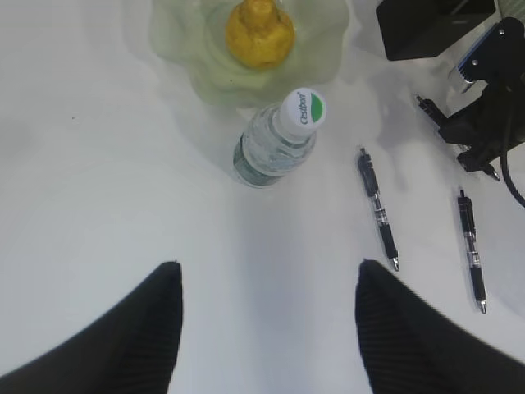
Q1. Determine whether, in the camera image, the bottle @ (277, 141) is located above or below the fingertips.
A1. Above

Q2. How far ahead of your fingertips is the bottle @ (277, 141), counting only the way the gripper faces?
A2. About 20.4 cm

